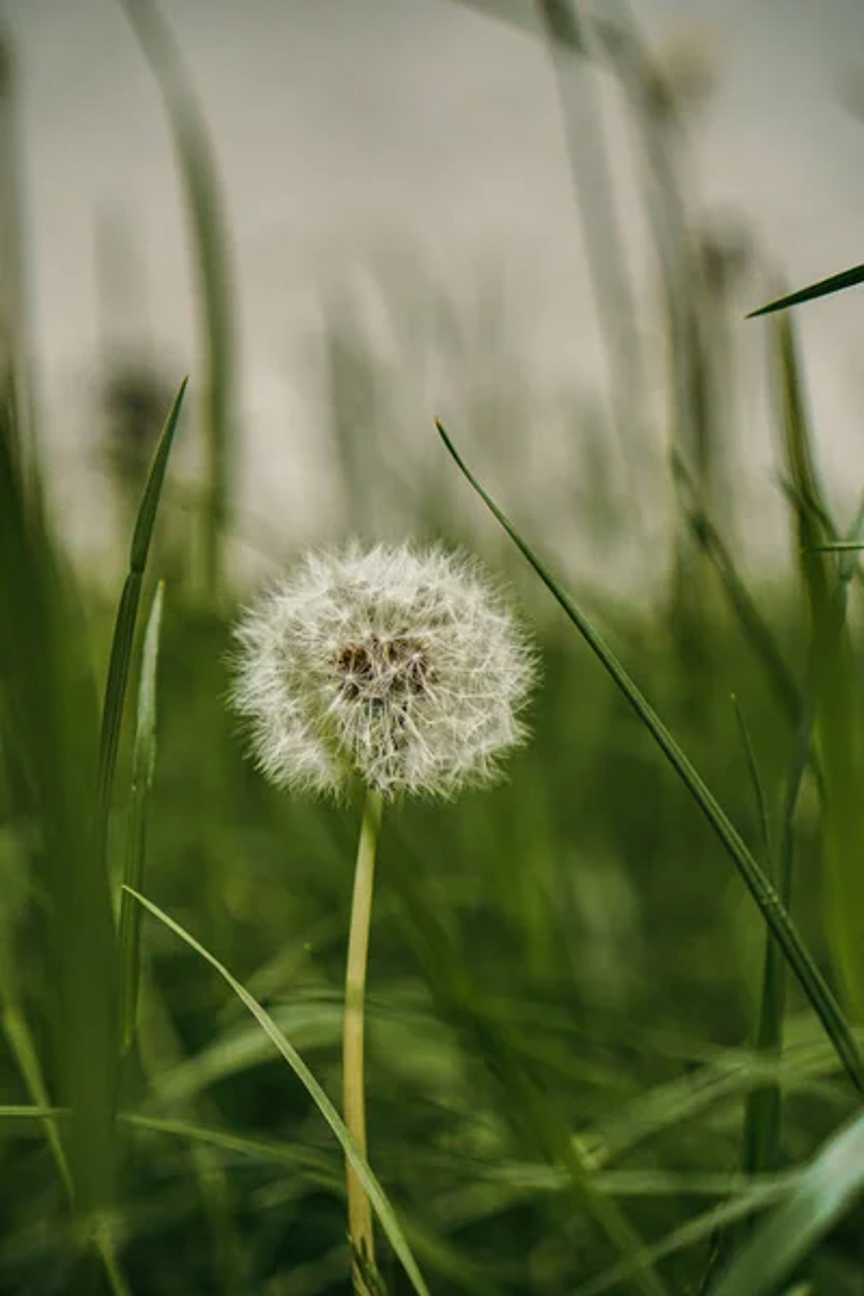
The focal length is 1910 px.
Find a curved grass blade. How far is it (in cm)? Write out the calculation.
Location: (141, 819)
Edges: (124, 1048), (158, 586)
Apparent size = √((158 − 124)² + (1048 − 586)²) = 463 px
Physical size ≈ 6.7 cm
Distance from the camera = focal length × physical size / apparent size = 1910 × 6.7 / 463 = 27.6 cm
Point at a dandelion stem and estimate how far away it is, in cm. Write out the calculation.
Location: (355, 1040)
Edges: (355, 1290), (368, 789)
Apparent size = √((368 − 355)² + (1290 − 789)²) = 501 px
Physical size ≈ 6.9 cm
Distance from the camera = focal length × physical size / apparent size = 1910 × 6.9 / 501 = 26.3 cm
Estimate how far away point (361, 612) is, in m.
0.312
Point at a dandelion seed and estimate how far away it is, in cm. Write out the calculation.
Location: (383, 675)
Edges: (236, 679), (532, 668)
Apparent size = √((532 − 236)² + (679 − 668)²) = 296 px
Physical size ≈ 4.8 cm
Distance from the camera = focal length × physical size / apparent size = 1910 × 4.8 / 296 = 31.0 cm
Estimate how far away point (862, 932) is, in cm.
28.5
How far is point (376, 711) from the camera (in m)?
0.303
